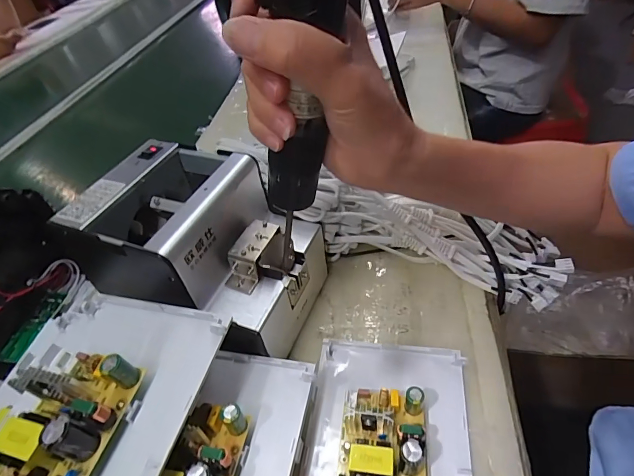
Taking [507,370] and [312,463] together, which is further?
[507,370]

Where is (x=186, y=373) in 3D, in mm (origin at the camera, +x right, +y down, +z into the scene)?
(-82, 86, 245)

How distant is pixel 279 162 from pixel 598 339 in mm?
892

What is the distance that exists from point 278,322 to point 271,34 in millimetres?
241

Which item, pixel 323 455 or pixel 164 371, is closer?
pixel 164 371

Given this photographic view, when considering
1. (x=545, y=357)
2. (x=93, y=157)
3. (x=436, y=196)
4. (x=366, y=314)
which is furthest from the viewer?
(x=93, y=157)

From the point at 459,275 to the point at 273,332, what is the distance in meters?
0.189

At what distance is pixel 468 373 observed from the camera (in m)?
0.322

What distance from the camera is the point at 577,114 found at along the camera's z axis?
1.038 meters

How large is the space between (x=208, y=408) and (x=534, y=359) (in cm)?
63.0

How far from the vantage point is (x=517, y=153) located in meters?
0.290

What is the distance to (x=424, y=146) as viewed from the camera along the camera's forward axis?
0.789ft

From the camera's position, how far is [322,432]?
300mm

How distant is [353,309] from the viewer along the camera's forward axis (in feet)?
1.253

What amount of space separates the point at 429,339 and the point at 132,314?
248 millimetres

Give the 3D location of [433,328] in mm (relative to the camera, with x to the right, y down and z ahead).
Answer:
(106, 83, 356)

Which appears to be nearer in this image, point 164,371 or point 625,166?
point 164,371

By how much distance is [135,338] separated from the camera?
0.270 meters

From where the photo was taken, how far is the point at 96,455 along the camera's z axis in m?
0.209

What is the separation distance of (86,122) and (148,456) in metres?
0.930

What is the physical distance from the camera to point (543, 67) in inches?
34.27

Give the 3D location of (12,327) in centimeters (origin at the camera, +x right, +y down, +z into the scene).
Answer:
(-33.0, 9.7, 42.0)

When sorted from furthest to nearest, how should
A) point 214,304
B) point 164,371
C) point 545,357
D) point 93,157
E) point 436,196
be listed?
1. point 93,157
2. point 545,357
3. point 214,304
4. point 436,196
5. point 164,371
